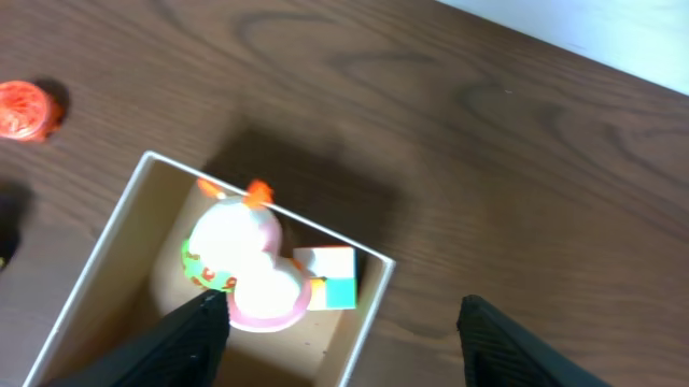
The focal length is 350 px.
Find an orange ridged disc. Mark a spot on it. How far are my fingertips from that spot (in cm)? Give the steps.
Where the fingertips would meet: at (340, 320), depth ≈ 9.5 cm
Orange ridged disc: at (29, 111), depth ≈ 30.6 cm
Forward = object depth - fingertip depth = 30.6 - 9.5 = 21.1 cm
Right of the fingertips ≈ -27.6 cm
Down from the fingertips ≈ -10.6 cm
Straight-line distance = sqrt(forward^2 + right^2 + down^2) = sqrt(21.1^2 + (-27.6)^2 + (-10.6)^2) = 36.3 cm
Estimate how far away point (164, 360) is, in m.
0.066
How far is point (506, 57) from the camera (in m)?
0.372
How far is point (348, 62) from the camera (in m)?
0.358
